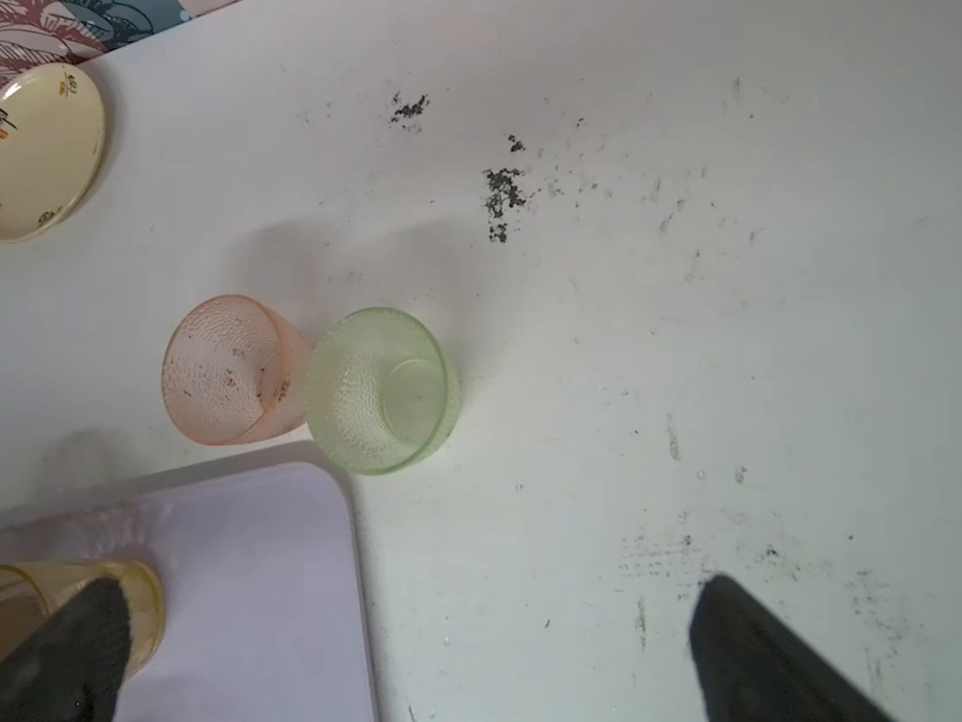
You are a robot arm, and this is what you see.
[request] How far are the gripper fingertips from the pale lavender tray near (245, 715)?
[reply] Around 30.8 centimeters, I'd say.
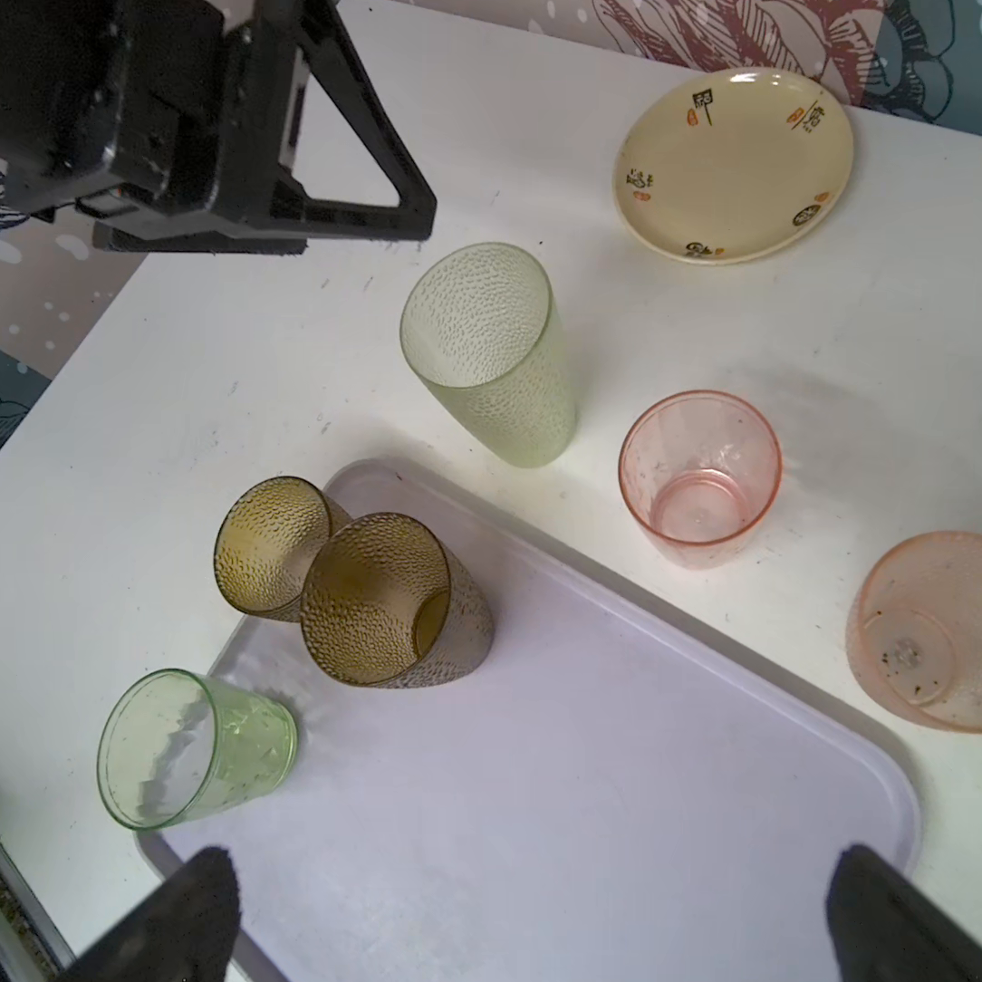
[request] How far are the gripper fingertips from the tray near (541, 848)?
[reply] Around 25.1 centimeters, I'd say.
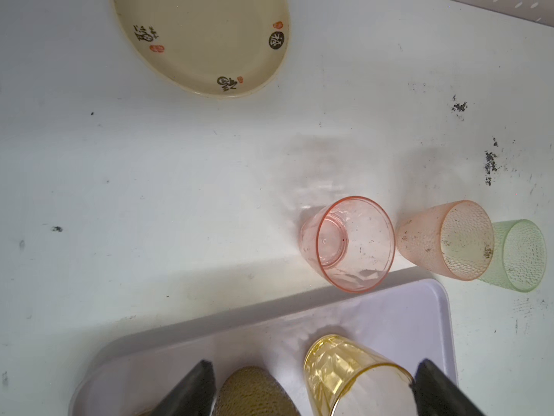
[request] How far are the gripper fingertips from the cream plate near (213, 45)?
[reply] Around 27.7 centimeters, I'd say.
